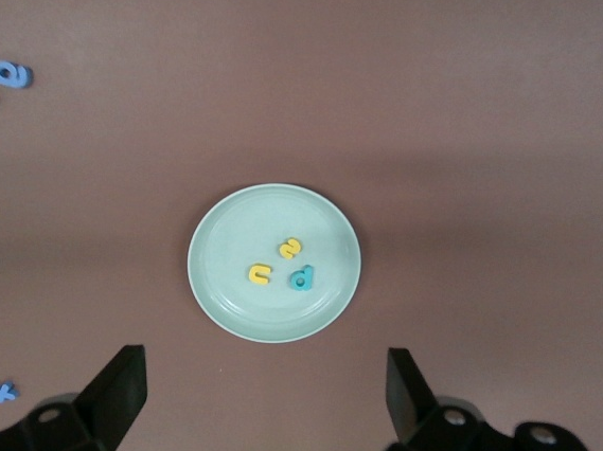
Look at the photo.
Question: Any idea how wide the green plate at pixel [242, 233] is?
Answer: 7.8 inches

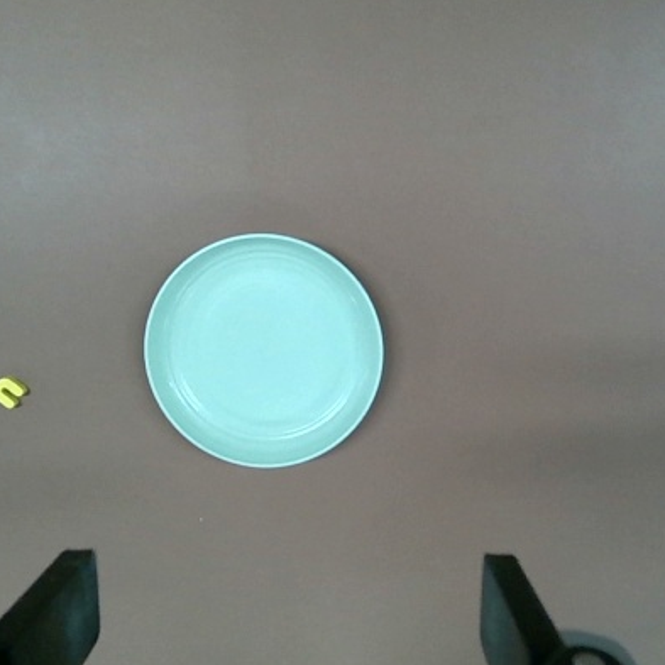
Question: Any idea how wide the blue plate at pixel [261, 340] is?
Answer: 7.8 inches

